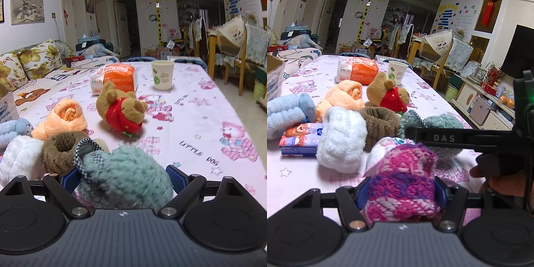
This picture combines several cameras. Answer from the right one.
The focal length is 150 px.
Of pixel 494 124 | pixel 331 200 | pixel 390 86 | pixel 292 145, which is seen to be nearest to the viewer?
pixel 331 200

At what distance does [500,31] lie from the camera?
119.2cm

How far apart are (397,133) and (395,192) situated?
11.3cm

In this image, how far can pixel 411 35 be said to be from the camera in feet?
5.622

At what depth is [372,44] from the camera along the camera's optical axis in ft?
10.457

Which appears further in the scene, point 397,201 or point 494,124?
point 494,124

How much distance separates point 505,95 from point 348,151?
4.593 ft

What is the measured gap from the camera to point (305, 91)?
1.001 ft

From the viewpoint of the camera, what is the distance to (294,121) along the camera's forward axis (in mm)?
171

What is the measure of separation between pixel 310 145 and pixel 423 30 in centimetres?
458.1

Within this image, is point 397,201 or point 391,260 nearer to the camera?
point 391,260

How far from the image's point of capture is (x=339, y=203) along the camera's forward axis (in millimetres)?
75

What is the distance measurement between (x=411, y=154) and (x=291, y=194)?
12.9cm

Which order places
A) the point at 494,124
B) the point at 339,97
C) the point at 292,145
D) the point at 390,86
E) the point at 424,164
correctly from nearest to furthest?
the point at 424,164 < the point at 292,145 < the point at 339,97 < the point at 390,86 < the point at 494,124

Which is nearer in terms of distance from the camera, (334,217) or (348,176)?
(334,217)

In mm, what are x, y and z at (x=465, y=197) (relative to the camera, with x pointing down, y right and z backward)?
(38, 39, -80)

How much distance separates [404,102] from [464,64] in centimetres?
175.2

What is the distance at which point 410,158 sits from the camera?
0.116 m

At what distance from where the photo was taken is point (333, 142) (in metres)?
0.151

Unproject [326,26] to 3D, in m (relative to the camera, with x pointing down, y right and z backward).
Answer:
(-2.717, -1.864, -2.835)

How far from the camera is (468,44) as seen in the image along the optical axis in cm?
150.8

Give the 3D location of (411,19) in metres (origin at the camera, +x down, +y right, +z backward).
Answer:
(-3.179, 0.282, -3.409)

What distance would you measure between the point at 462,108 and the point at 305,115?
160.5 centimetres
